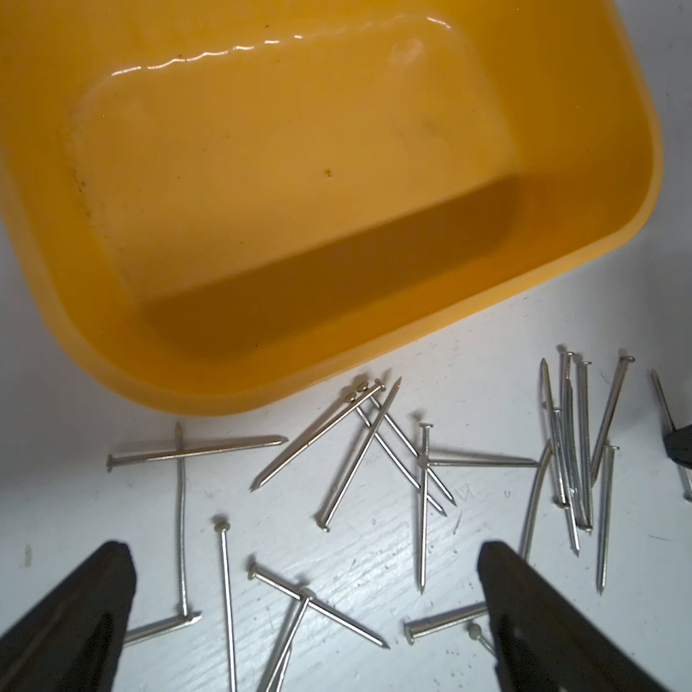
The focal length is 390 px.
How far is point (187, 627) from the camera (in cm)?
16.1
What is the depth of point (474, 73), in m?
0.220
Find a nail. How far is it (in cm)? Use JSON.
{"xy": [356, 399], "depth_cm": 18.2}
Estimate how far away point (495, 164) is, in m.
0.219
